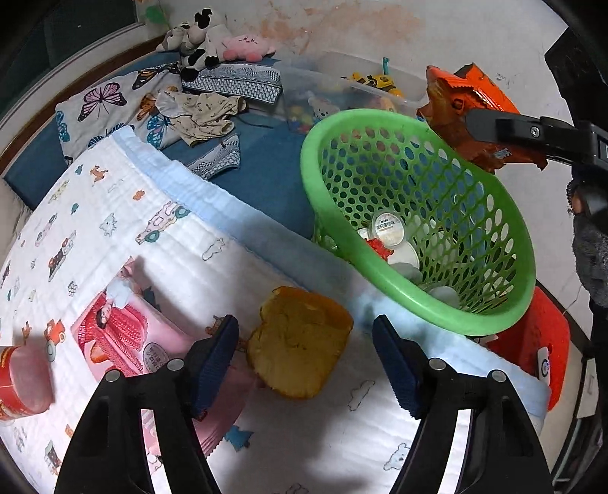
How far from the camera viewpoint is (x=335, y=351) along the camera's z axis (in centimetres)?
10.4

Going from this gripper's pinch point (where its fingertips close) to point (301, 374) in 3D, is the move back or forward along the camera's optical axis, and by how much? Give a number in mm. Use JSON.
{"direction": "back", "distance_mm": 33}

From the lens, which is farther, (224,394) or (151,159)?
(151,159)

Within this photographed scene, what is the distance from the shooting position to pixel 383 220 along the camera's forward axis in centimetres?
35.2

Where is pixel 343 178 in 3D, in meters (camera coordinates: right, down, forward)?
(0.052, -0.105, 0.289)

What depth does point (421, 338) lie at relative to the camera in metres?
0.122

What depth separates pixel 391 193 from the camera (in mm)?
336

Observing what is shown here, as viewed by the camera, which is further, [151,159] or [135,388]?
[151,159]

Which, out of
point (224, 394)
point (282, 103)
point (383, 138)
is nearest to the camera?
point (224, 394)

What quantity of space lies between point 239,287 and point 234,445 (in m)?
0.094

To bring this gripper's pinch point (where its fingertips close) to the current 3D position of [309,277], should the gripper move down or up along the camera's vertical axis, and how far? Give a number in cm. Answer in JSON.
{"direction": "up", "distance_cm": 2.4}

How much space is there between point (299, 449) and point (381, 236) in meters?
0.311

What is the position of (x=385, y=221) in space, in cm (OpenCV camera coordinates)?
(13.1, -5.9, 35.3)

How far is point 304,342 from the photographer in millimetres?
104

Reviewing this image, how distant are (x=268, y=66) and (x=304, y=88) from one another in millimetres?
271

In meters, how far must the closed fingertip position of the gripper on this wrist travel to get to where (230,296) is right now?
0.044

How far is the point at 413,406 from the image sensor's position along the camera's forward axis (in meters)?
0.061

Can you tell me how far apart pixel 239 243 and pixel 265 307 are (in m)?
0.054

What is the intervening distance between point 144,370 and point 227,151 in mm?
669

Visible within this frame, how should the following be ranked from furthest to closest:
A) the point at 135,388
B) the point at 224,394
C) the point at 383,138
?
1. the point at 383,138
2. the point at 224,394
3. the point at 135,388

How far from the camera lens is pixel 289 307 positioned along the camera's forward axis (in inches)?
4.30

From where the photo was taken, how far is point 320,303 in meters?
0.108

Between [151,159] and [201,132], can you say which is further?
[201,132]

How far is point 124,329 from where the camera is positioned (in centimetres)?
9.6

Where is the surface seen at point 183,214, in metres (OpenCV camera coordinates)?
(-0.091, -0.034, 0.160)

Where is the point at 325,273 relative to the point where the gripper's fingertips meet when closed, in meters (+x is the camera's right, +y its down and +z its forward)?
(0.013, -0.026, 0.009)

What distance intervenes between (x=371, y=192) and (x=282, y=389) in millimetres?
315
